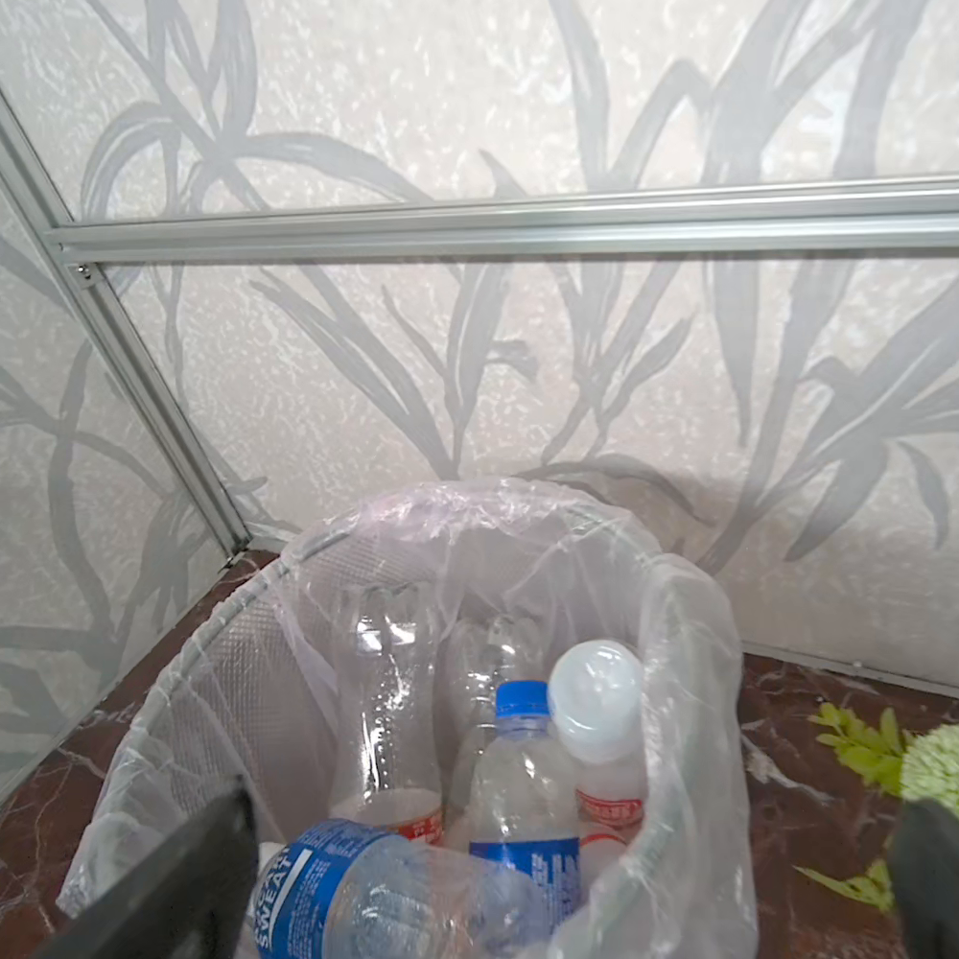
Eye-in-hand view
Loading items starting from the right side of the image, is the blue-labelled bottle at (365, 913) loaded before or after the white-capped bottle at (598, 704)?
after
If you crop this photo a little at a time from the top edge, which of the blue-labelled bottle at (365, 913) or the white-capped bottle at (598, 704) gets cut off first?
the white-capped bottle
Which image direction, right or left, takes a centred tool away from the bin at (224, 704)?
right
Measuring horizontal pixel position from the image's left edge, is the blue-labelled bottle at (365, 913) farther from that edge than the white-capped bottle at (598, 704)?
no
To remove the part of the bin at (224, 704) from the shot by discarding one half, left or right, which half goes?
left
